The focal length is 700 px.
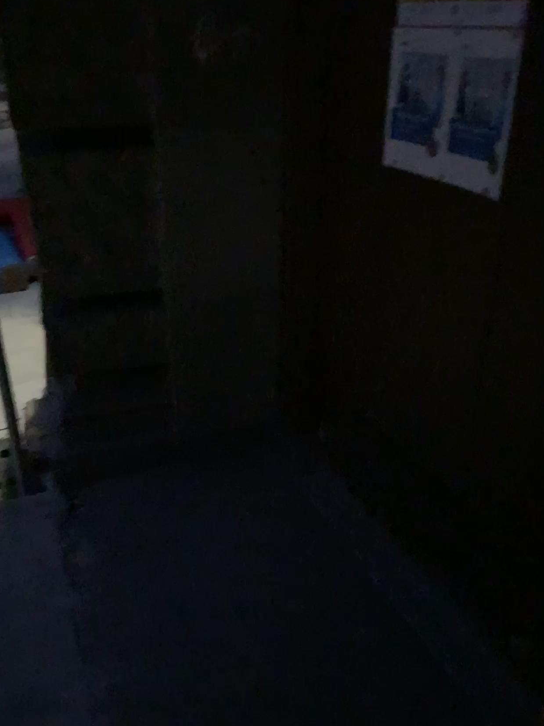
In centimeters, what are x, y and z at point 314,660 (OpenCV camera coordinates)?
(10, 74, 174)

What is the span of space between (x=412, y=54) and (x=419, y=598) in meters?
1.38

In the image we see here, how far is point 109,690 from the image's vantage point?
1673 mm

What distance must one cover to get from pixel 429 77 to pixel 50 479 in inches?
69.3

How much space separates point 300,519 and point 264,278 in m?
0.79

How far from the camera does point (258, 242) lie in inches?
88.6

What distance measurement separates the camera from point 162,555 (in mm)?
2096

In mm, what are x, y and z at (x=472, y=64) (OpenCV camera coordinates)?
(404, -602, 1409)

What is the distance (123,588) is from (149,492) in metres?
0.45

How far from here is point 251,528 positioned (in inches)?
86.8

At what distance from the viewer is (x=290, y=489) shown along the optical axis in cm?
239

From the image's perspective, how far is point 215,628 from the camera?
184 centimetres

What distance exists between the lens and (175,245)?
2191mm

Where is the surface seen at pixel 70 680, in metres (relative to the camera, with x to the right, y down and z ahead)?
(-0.49, 0.77, 1.70)

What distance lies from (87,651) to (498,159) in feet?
4.96

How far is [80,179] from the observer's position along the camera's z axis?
6.81ft

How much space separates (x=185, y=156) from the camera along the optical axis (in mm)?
2066

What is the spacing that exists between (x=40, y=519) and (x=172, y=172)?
1.17 m
